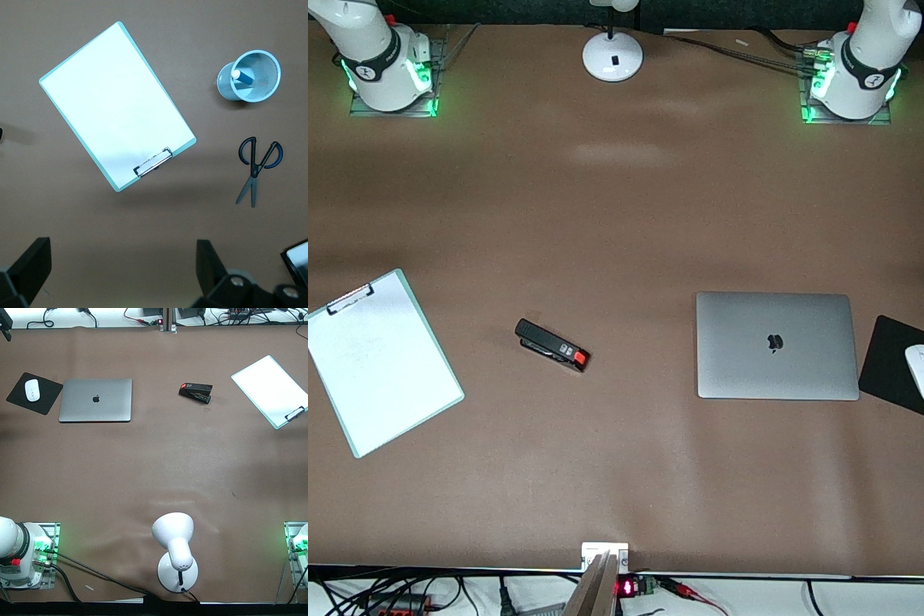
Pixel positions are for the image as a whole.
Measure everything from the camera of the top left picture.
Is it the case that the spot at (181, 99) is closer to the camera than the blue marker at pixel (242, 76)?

no

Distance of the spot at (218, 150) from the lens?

Roughly 56.5 cm.

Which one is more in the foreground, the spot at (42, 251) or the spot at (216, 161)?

The spot at (42, 251), by the look of it.

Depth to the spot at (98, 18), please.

That's 52.0 cm.

